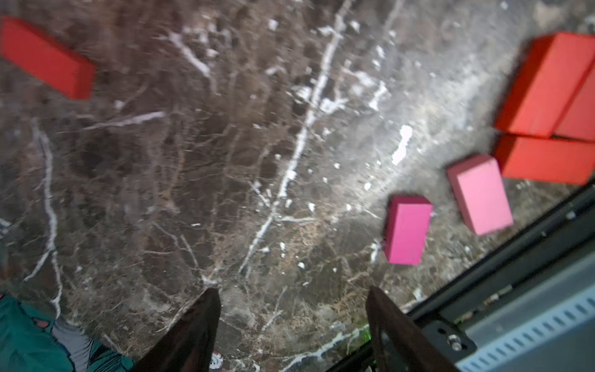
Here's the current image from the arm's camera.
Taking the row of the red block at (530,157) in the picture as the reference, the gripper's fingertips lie below it.
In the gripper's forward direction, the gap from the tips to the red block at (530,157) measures 8.3 cm.
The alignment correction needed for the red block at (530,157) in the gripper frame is 17.8 cm to the right and 3.3 cm up.
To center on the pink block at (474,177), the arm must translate right.
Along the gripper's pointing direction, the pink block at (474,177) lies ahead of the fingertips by 8.5 cm.
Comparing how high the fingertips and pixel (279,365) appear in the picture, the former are higher.
